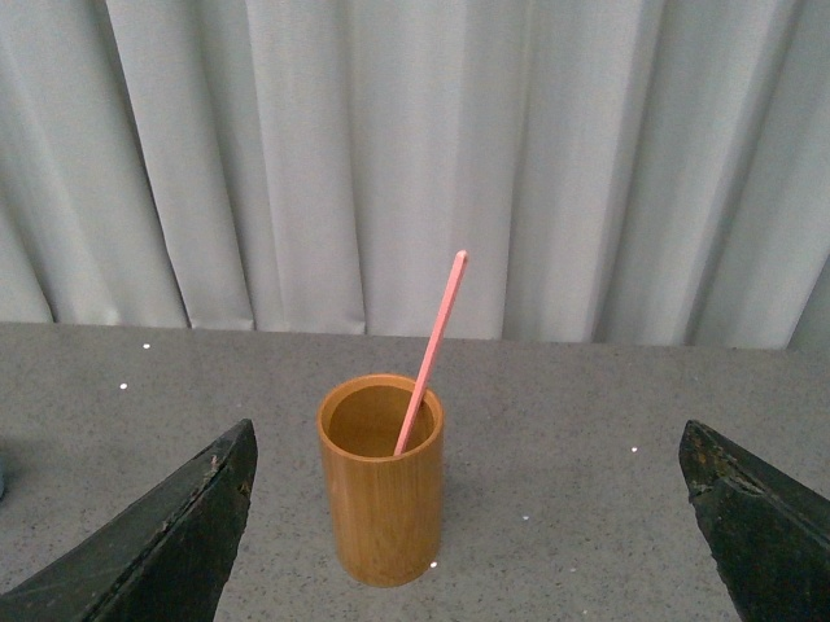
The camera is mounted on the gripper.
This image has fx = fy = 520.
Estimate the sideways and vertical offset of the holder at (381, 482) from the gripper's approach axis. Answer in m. left: 0.028 and down: 0.169
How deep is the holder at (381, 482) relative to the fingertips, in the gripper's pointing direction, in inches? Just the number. 5.5
